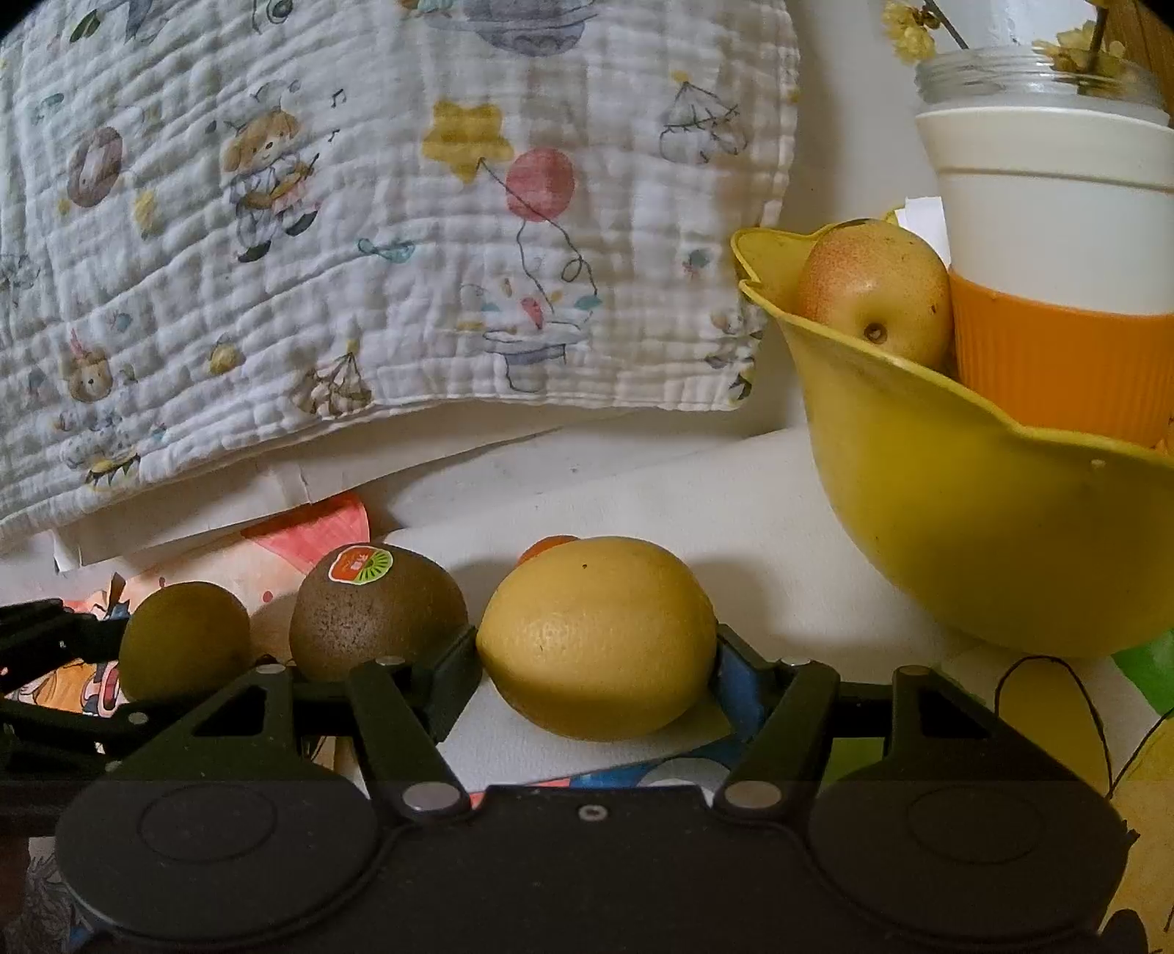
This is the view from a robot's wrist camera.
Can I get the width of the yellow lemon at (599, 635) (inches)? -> My estimate is 2.2 in.
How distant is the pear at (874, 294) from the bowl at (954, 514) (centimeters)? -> Estimated: 7.0 cm.
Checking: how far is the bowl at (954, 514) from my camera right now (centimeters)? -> The depth is 10.5 cm.
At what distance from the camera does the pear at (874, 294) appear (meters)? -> 0.136 m from the camera.
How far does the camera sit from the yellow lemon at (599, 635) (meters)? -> Close to 0.114 m.
